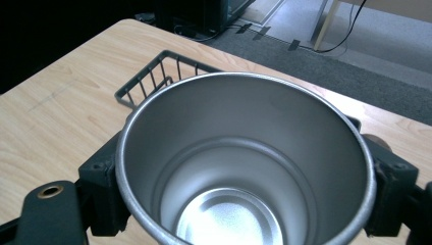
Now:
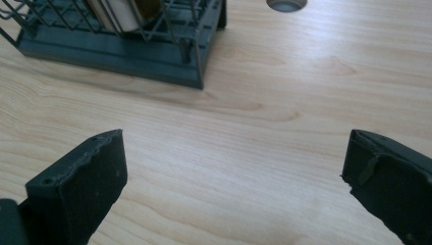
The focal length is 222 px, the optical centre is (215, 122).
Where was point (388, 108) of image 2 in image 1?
out of view
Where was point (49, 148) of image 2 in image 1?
out of view
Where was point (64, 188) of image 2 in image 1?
on the gripper
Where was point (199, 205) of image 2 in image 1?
out of view
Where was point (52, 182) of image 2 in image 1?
on the gripper
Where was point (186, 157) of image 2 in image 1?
out of view
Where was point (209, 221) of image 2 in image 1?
out of view
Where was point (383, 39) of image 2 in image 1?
out of view
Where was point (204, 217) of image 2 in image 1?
out of view
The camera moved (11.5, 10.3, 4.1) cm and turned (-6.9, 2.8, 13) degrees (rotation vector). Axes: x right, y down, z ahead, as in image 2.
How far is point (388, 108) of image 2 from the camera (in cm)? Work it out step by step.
In image 1: out of view, so can't triangulate
Depth by eye: about 19.1 cm
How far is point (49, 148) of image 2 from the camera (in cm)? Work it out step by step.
In image 1: out of view, so can't triangulate
Depth by eye: about 20.1 cm
